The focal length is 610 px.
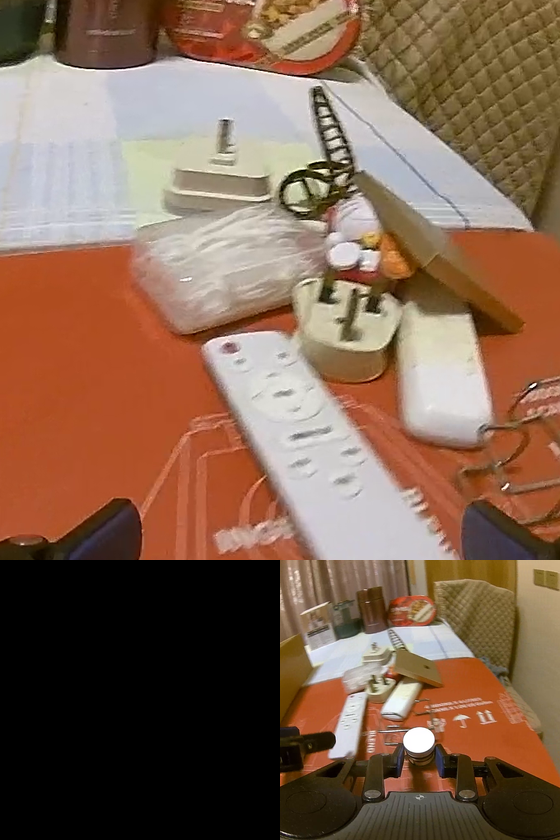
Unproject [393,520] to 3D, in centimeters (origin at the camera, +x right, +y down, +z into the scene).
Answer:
(3.7, 7.8, 18.6)

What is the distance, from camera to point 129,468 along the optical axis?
0.210 m

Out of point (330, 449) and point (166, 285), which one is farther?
point (166, 285)

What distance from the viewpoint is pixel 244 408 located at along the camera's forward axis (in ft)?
0.746

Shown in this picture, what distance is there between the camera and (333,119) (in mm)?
366

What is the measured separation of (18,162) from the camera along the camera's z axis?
1.282 feet

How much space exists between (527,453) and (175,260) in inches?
7.14

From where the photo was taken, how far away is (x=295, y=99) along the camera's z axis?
0.579m

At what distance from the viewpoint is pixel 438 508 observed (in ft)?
0.710

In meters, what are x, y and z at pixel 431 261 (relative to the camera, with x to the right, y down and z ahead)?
(0.069, -0.009, 0.275)

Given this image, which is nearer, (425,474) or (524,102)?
(425,474)

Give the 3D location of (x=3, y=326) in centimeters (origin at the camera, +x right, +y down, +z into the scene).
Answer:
(-12.6, 1.8, 26.0)

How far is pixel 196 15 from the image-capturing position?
617mm

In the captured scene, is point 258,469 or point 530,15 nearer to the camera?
point 258,469

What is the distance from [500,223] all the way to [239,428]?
0.932 feet

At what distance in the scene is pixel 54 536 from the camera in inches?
7.10

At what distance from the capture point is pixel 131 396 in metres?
0.241

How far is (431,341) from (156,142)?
26.5cm

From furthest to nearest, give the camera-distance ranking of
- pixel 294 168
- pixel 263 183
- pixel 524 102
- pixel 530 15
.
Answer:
pixel 524 102 > pixel 530 15 > pixel 294 168 > pixel 263 183

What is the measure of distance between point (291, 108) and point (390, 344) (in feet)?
1.054

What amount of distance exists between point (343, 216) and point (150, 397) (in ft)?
0.471

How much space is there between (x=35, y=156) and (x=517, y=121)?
721mm

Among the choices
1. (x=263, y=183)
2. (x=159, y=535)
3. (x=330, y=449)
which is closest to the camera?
(x=159, y=535)
